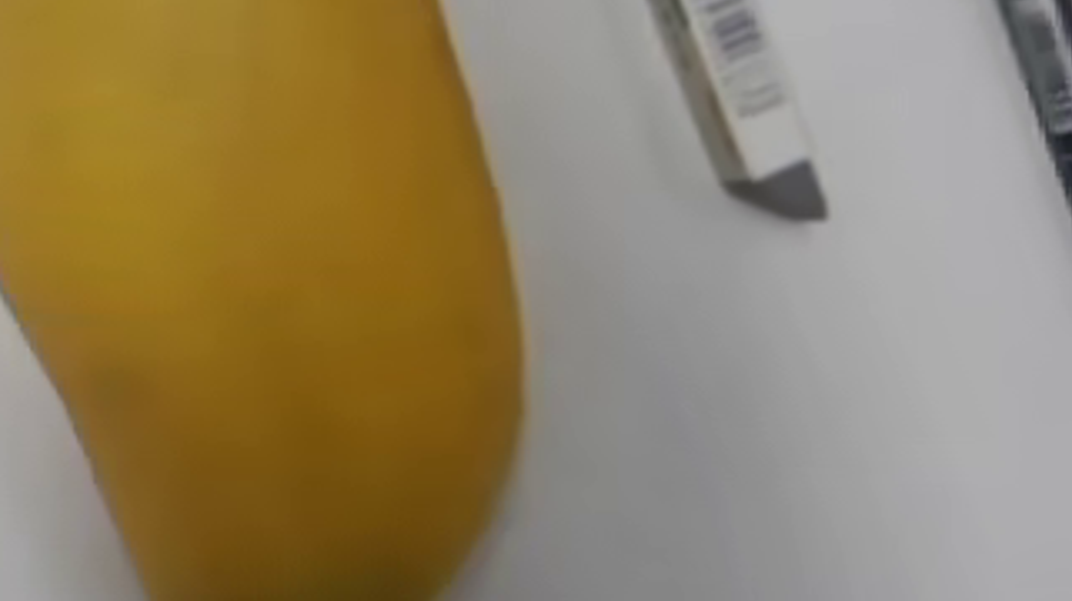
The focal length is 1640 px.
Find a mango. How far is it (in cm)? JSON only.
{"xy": [205, 118], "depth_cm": 18.2}
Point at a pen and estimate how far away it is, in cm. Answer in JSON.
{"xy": [1066, 68], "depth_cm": 24.4}
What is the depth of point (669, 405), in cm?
24.8
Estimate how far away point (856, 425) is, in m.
0.253
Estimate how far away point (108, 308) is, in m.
0.189
